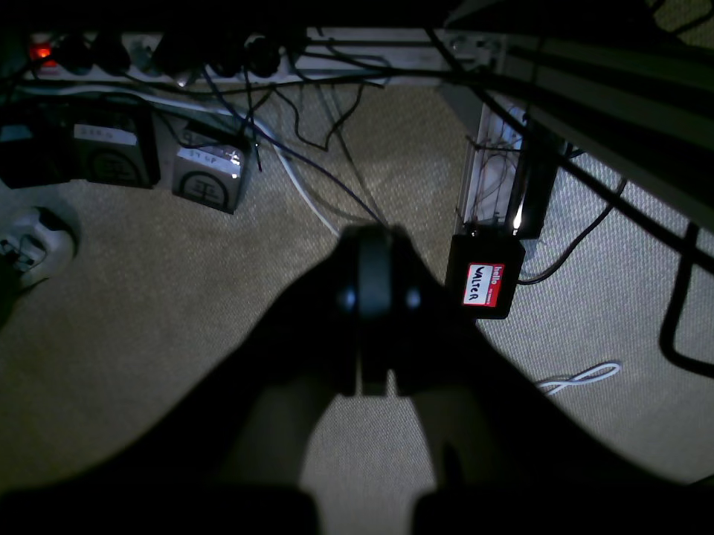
Operator: How far does the camera sit from the carpeted floor at (148, 334)? I need it in cm.
Robot: Looks like 73.0cm.
Operator: How far into the scene is the point at (44, 225), counting from the camera? I need it in cm.
Robot: 60.8cm from the camera.
Operator: I need to know: is the point at (69, 350) nearer the camera than the point at (329, 234) is? Write 1 for yes and 0 for no.
Robot: 0
Operator: Which object lies further away from the lens, the point at (105, 159) or the point at (236, 336)?
Robot: The point at (236, 336), by depth.
Operator: Work out how far the point at (329, 234) is from the carpeted floor at (148, 334). I need it in cm.
Robot: approx 38.4cm
Operator: is the camera less than 30cm away from the point at (357, 116)
Write 1 for yes and 0 for no.
Robot: 0
Operator: Estimate how far from the lens the point at (303, 148) is. I need it in cm.
Robot: Close to 58.5cm.
